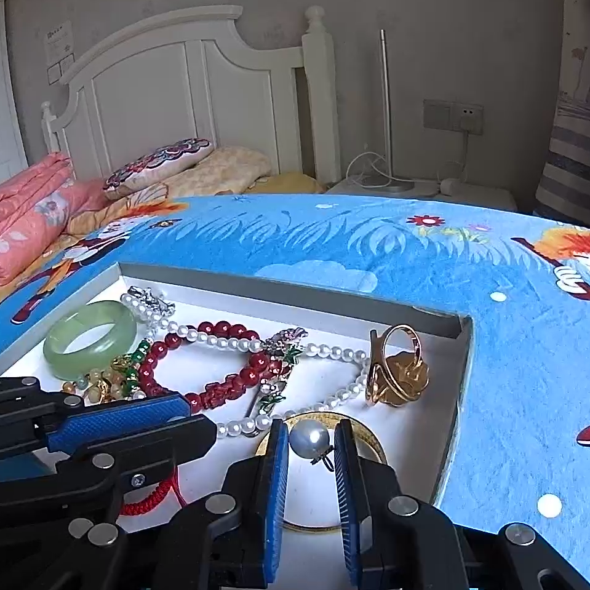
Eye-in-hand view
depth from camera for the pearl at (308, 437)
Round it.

I'd say 12 cm.

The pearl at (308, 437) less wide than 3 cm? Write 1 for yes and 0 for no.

1

